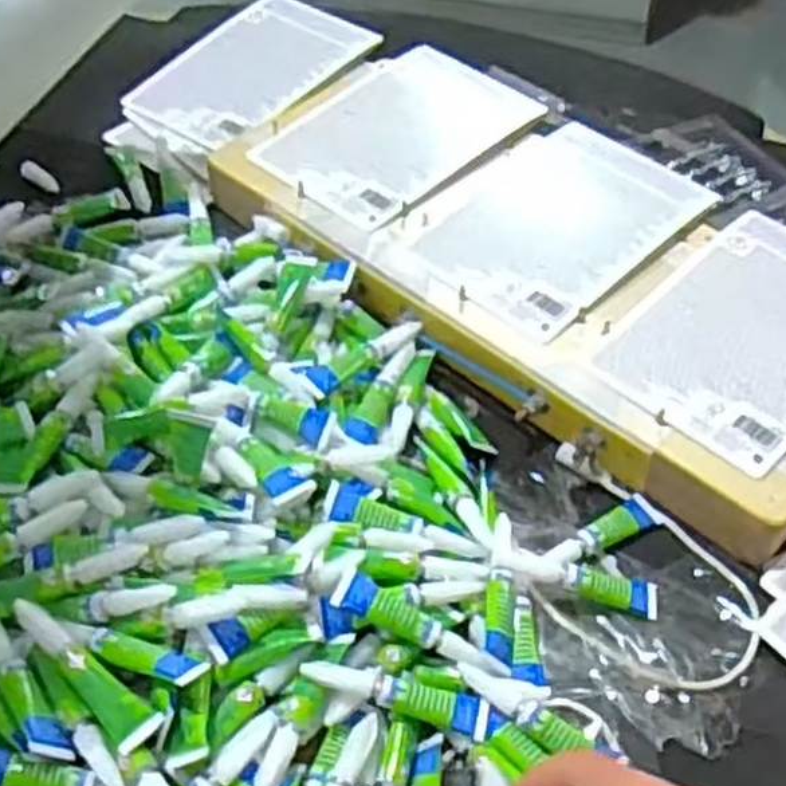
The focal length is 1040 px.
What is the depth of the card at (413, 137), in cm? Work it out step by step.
Edge pixels: (247, 156), (544, 107)
Real size: about 19.7 cm
Size in pixels = sqrt((544 - 247)^2 + (156 - 107)^2) = 301 px
Depth = focal length * real size / size in pixels = 1040 * 19.7 / 301 = 68.1 cm
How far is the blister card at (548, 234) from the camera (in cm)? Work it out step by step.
Edge pixels: (381, 263), (716, 196)
Real size: about 20.3 cm
Size in pixels = sqrt((716 - 381)^2 + (263 - 196)^2) = 342 px
Depth = focal length * real size / size in pixels = 1040 * 20.3 / 342 = 61.7 cm
